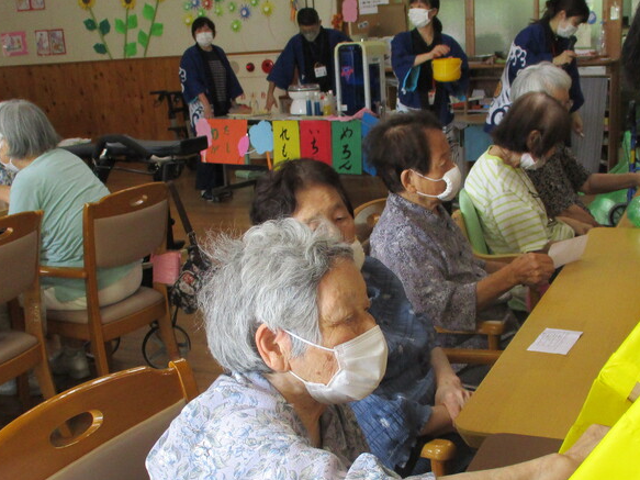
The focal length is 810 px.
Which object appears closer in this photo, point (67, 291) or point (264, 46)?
point (67, 291)

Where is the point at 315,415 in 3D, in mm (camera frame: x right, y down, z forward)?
(-6, 263, 1208)

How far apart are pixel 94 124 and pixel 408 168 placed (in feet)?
27.5

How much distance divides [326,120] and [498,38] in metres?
2.90

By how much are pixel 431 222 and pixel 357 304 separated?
4.27ft

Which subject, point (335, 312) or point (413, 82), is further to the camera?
point (413, 82)

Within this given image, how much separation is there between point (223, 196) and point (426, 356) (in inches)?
226

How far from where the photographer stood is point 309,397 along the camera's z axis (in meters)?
1.17

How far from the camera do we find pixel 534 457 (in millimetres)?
1312

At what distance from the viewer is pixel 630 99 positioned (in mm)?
7213

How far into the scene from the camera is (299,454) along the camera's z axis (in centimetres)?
90

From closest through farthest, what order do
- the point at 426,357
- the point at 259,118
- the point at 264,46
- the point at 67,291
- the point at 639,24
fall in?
the point at 639,24 → the point at 426,357 → the point at 67,291 → the point at 259,118 → the point at 264,46

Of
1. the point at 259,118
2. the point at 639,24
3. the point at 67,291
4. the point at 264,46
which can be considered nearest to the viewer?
the point at 639,24

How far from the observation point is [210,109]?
293 inches

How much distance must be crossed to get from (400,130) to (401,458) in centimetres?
100

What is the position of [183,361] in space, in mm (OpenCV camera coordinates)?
(-248, 223, 1484)

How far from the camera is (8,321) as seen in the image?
3.63 metres

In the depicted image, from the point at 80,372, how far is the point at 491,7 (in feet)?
18.6

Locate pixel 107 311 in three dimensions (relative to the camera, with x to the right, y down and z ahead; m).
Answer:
(-0.86, 0.29, 3.31)

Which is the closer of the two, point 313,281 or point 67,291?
point 313,281

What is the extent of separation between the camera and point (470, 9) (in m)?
7.85

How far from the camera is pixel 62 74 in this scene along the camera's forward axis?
10142 mm

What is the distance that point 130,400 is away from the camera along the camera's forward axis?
1350 millimetres
